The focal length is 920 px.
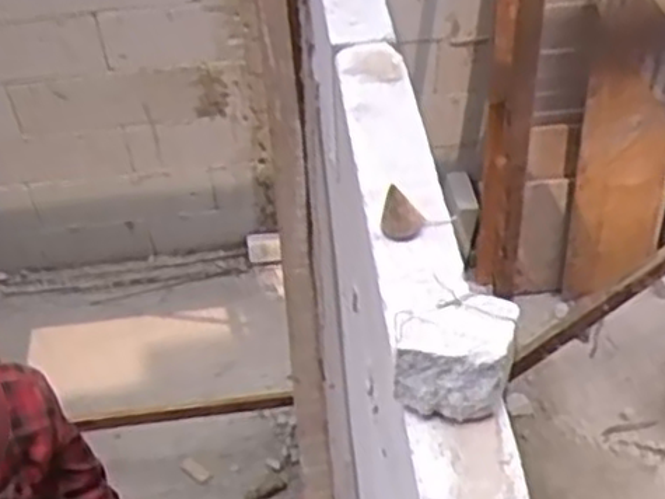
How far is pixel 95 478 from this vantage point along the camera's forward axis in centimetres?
153.5

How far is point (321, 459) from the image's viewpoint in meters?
1.313

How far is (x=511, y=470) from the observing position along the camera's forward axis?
623 mm

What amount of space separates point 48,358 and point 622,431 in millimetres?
1763

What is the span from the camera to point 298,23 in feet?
5.310

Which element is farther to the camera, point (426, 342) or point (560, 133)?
point (560, 133)

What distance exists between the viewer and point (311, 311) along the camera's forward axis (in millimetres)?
1288

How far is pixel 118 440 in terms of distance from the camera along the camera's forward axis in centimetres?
266.4

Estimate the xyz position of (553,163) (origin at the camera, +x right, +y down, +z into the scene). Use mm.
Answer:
(680, -265, 2813)

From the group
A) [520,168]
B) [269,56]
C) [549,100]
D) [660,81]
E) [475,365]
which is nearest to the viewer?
[475,365]

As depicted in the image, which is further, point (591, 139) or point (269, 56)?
point (591, 139)

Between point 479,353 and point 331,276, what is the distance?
1.150 m

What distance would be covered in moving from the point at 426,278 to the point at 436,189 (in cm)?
12.0

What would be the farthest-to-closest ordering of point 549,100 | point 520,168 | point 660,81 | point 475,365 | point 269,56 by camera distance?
point 549,100 > point 520,168 > point 269,56 > point 660,81 > point 475,365

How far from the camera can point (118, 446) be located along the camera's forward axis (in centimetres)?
266.1

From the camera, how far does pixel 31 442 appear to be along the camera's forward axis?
138.0 cm

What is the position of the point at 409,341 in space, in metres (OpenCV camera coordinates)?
(0.054, 0.064, 0.640)

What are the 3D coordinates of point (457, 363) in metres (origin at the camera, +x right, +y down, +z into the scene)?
(0.086, 0.079, 0.630)

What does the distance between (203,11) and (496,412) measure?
2059 mm

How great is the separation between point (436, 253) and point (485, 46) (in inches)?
85.14

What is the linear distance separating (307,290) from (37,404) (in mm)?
459

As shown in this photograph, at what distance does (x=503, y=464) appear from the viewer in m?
0.626

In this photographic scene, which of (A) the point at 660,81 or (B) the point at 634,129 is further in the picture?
(B) the point at 634,129
